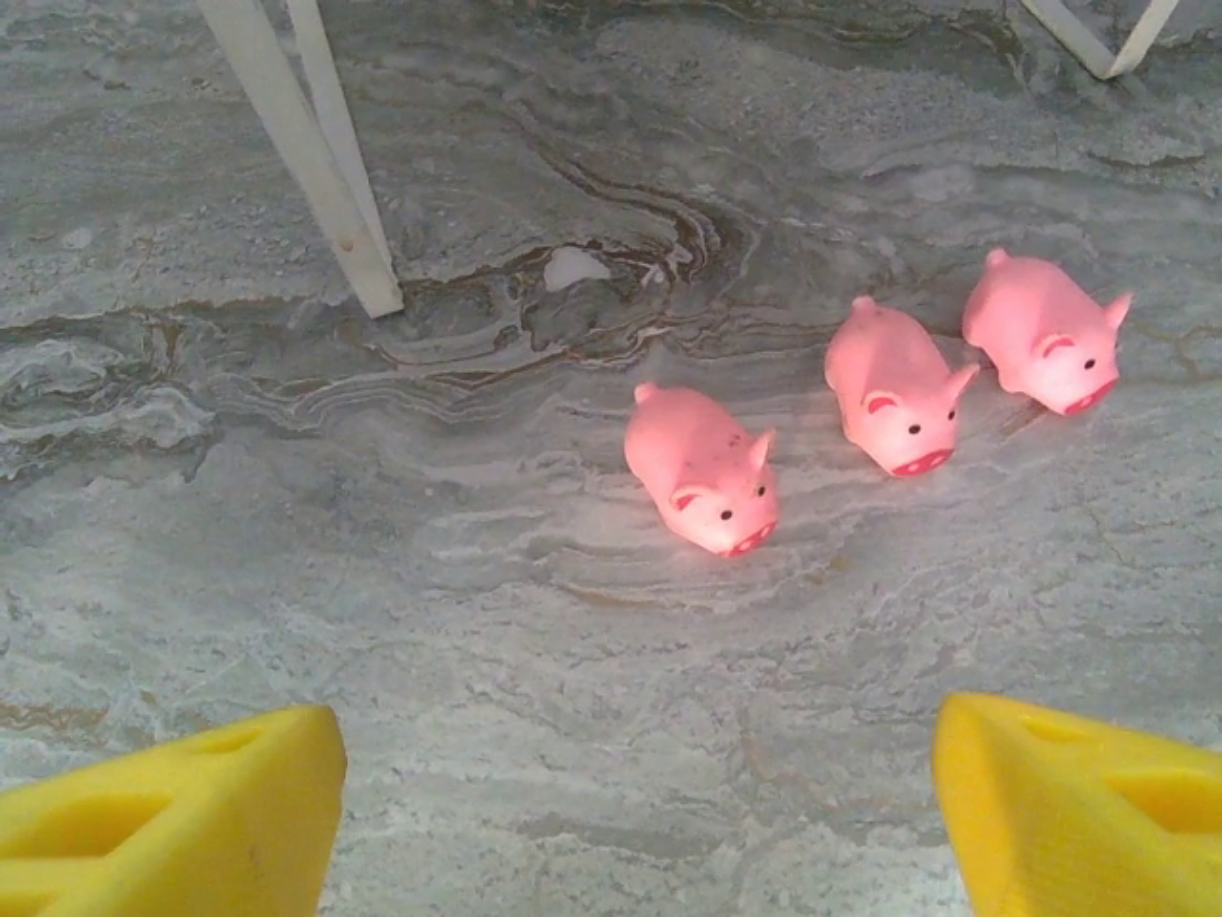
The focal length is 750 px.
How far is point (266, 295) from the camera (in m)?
0.251
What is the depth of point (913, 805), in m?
0.175
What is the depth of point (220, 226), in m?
0.266
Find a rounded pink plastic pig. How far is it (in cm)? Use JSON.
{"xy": [898, 390], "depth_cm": 19.5}
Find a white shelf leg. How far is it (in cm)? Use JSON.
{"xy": [333, 180], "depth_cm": 19.2}
